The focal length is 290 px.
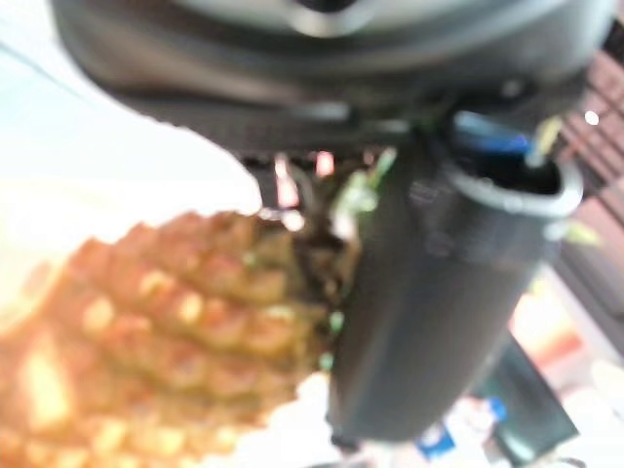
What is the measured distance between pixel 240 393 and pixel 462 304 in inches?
2.78

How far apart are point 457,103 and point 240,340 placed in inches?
3.17

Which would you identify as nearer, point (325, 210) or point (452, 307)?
point (452, 307)

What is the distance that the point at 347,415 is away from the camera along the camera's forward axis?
0.091 m

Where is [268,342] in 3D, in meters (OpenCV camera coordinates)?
(-0.018, 0.030, 0.088)

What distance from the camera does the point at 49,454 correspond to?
3.01 inches

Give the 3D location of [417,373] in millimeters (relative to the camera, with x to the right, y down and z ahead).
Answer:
(24, 34, 77)

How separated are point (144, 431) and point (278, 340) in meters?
0.047

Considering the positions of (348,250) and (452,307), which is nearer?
(452,307)

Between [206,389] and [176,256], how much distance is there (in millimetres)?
45

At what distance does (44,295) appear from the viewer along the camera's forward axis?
8.9 centimetres

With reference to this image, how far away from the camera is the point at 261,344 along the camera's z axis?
0.088 metres

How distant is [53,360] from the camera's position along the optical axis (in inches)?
3.24

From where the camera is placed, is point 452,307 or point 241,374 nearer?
point 452,307

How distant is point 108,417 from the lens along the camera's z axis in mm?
83

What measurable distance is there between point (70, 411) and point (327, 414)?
7.4 centimetres

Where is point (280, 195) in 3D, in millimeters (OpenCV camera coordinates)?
(-18, -18, 110)

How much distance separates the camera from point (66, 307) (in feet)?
0.292

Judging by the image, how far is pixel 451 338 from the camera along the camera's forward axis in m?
0.067

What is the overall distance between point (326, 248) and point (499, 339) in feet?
0.179

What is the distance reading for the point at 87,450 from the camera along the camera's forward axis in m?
0.082
